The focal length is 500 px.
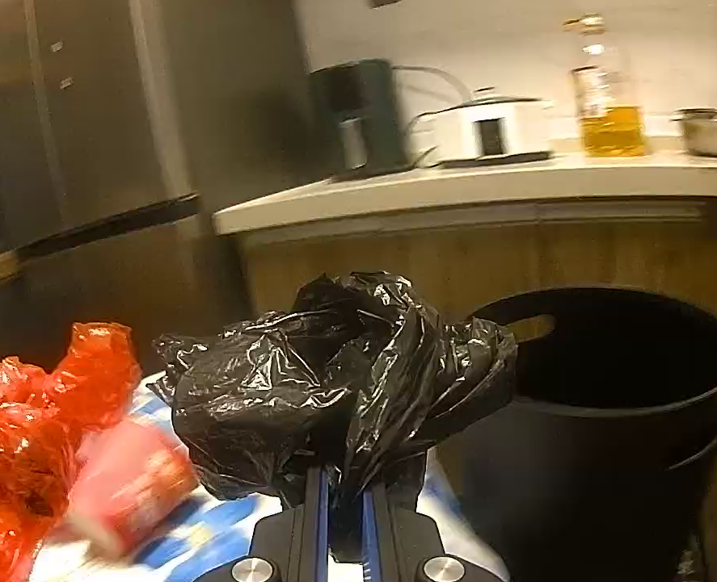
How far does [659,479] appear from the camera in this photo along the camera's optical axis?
0.240 m

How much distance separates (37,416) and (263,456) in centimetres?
9.2

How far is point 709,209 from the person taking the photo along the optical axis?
0.682m

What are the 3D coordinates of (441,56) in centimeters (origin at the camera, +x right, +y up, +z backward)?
(23.4, 66.8, -128.9)

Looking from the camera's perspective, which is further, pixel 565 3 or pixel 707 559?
pixel 565 3

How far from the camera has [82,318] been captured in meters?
1.152

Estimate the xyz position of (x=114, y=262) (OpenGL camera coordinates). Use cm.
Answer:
(-54.9, 7.6, -103.8)

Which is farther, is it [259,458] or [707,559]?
[707,559]

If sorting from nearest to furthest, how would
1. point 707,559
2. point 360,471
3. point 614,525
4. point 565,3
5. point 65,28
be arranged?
point 360,471, point 614,525, point 707,559, point 65,28, point 565,3

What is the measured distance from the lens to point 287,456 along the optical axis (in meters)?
0.111

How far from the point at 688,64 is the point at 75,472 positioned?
149.7cm

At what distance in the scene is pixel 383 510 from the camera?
0.304 ft

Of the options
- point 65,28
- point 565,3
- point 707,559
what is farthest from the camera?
point 565,3

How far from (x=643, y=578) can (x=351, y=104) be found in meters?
1.158

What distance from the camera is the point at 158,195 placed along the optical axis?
3.053 ft

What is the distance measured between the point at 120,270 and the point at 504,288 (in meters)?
0.810

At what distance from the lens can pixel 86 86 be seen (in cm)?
91.0

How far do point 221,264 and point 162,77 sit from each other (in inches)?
16.54

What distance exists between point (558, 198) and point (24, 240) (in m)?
1.319

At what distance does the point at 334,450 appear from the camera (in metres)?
0.111

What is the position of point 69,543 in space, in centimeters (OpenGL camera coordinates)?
(-21.1, -17.7, -28.4)

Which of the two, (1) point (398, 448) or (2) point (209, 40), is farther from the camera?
(2) point (209, 40)

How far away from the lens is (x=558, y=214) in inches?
31.33
